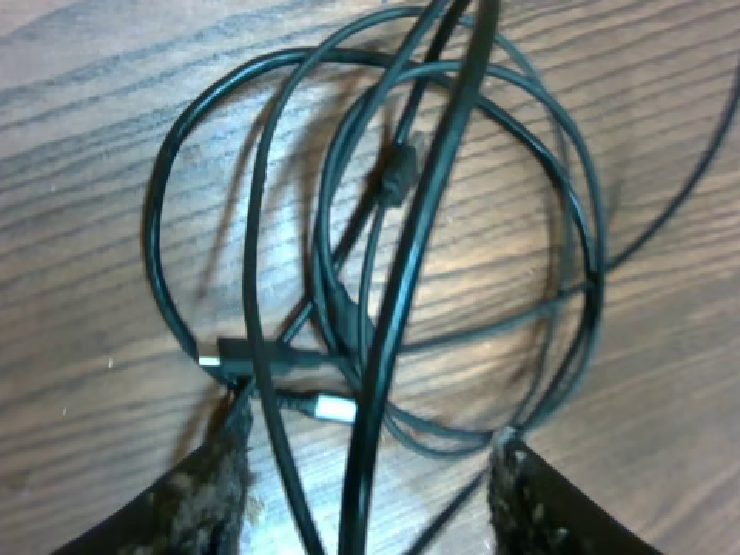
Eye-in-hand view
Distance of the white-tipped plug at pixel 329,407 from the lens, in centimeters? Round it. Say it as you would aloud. Nineteen centimetres.
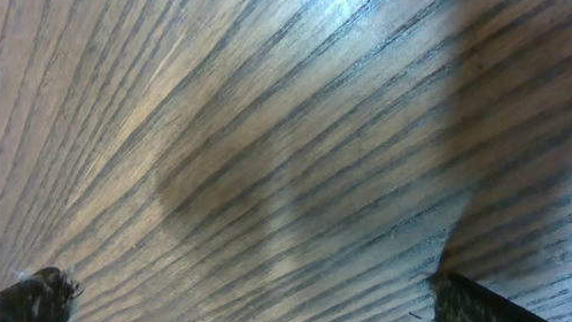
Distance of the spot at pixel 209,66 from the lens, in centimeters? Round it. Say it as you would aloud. Ten centimetres.
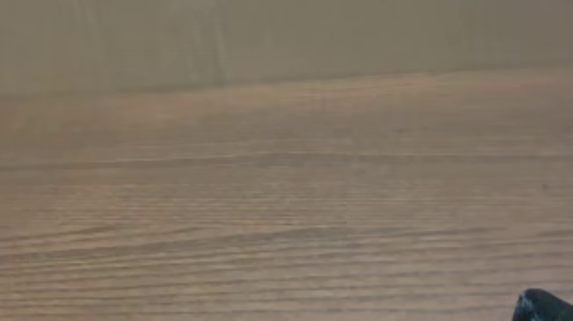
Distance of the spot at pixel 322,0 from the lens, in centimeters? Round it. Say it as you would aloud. Sixty centimetres.
